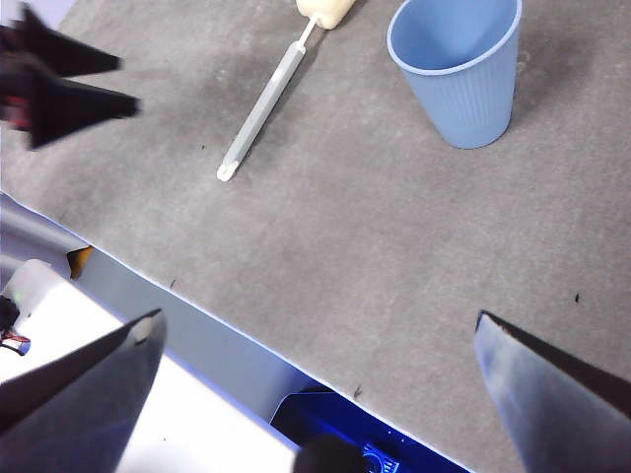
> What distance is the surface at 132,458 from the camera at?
15 inches
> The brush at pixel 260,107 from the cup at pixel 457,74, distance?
9 inches
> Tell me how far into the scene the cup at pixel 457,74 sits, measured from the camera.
11 inches
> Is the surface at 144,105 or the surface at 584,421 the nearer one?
The surface at 584,421
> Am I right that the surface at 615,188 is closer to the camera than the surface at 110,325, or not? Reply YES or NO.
YES
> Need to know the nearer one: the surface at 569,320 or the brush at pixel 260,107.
The surface at 569,320
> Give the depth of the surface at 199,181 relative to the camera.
19 inches
